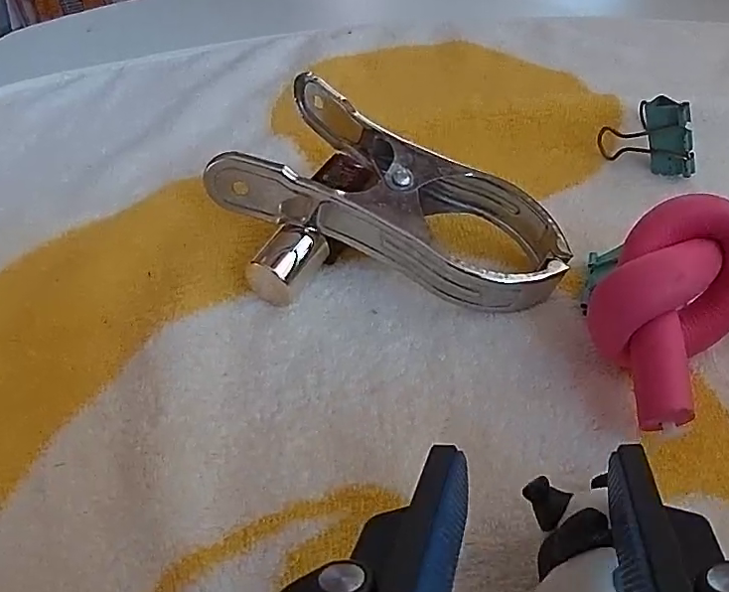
Am I right that the spot at pixel (502, 143) is closer to the camera than the spot at pixel (584, 436), or not?
[A] No
[B] Yes
A
I'd like to know the distance between the spot at pixel (66, 526) and the spot at pixel (674, 451).
[A] 37.2 centimetres
[B] 17.6 centimetres
B
How far does the camera sit from the spot at pixel (674, 451)?
[A] 28.3 centimetres
[B] 14.9 centimetres
B
Which of the spot at pixel (374, 455) and the spot at pixel (555, 178) is at the front, depth-wise?
[A] the spot at pixel (374, 455)
[B] the spot at pixel (555, 178)
A
Measure the spot at pixel (555, 178) to the spot at pixel (374, 455), straight line.
[A] 45.1 centimetres
[B] 13.4 centimetres
[C] 82.8 centimetres
[D] 24.5 centimetres
B
Tell me the distance from the viewpoint to the spot at pixel (403, 389).
[A] 10.4 centimetres
[B] 17.3 centimetres
B
